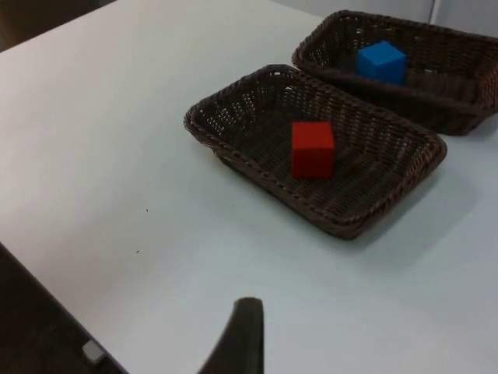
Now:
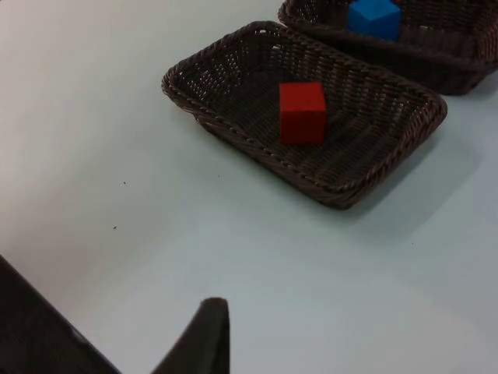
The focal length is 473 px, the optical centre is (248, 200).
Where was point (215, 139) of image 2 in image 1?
[231, 172]
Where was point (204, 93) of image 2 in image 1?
[222, 128]
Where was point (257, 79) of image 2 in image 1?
[271, 117]
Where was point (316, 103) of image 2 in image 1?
[325, 141]
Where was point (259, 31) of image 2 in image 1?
[274, 73]
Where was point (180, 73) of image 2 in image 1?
[201, 111]
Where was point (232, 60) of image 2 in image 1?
[248, 99]
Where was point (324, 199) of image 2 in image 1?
[332, 230]
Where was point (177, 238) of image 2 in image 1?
[194, 263]
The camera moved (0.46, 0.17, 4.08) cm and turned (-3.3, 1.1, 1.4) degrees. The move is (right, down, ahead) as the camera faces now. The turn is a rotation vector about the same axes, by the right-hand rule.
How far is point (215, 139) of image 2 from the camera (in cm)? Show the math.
In image 1: (231, 172)
Lens distortion: small
Corrected for the turn = (231, 172) rotated by (3.3, -1.1, -1.4) degrees = (221, 145)
Parallax in x = 221 - 215 = 6 px, too small to triangulate
Depth by eye ≈ 58.3 cm
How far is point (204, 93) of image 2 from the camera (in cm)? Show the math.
In image 1: (222, 128)
Lens distortion: small
Corrected for the turn = (222, 128) rotated by (3.3, -1.1, -1.4) degrees = (210, 101)
Parallax in y = 101 - 93 = 8 px, too small to triangulate
Depth by eye ≈ 60.4 cm
